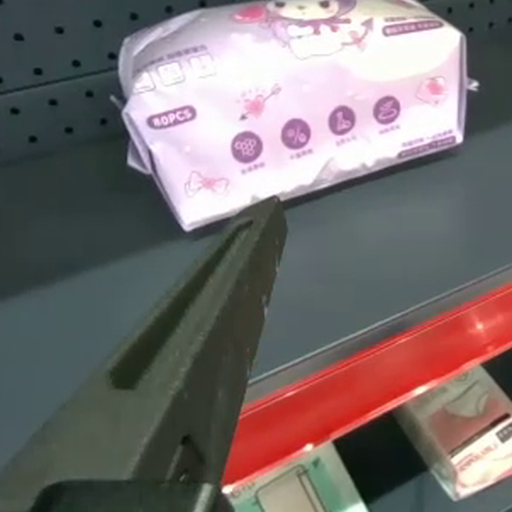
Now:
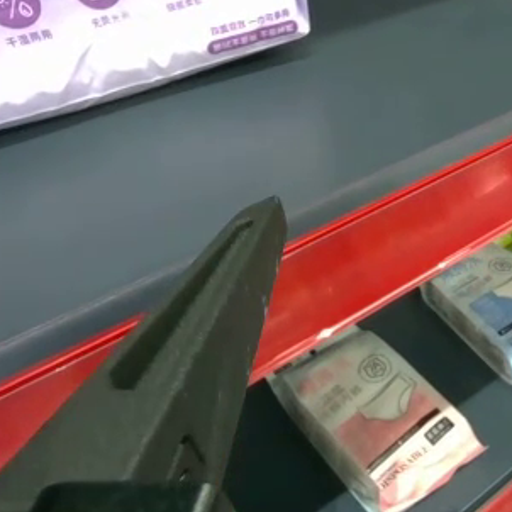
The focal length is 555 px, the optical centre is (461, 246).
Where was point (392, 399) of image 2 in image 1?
[472, 400]
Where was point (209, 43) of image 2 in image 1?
[399, 152]
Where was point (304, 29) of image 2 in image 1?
[459, 140]
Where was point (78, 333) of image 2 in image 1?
[341, 351]
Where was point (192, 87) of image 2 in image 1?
[381, 176]
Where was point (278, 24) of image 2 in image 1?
[444, 138]
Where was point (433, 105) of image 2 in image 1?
out of view
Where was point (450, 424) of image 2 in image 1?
out of view
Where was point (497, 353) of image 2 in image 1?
out of view
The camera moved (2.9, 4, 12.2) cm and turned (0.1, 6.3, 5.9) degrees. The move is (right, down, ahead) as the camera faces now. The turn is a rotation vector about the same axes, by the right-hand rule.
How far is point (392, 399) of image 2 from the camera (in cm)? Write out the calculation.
Same point in image 1: (472, 400)
Lens distortion: small
With the camera's turn undone = (472, 400) rotated by (-0.1, -6.3, -5.9) degrees = (427, 403)
Disparity in x = 427 − 392 = 35 px
Pixels from centre = 427 − 461 = -34 px
Depth = (focal length × move right − pixels from centre × move ahead) / disparity = (555 × 2.9 − (-34) × 12.2) / 35 = (1609.5 − (-414.8)) / 35 = 2024.3 / 35 = 57.8 cm
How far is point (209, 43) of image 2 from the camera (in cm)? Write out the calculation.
Same point in image 1: (399, 152)
Lens distortion: small
With the camera's turn undone = (399, 152) rotated by (-0.1, -6.3, -5.9) degrees = (327, 161)
Disparity in x = 327 − 209 = 118 px
Pixels from centre = 327 − 461 = -134 px
Depth = (focal length × move right − pixels from centre × move ahead) / disparity = (555 × 2.9 − (-134) × 12.2) / 118 = (1609.5 − (-1634.8)) / 118 = 3244.3 / 118 = 27.5 cm
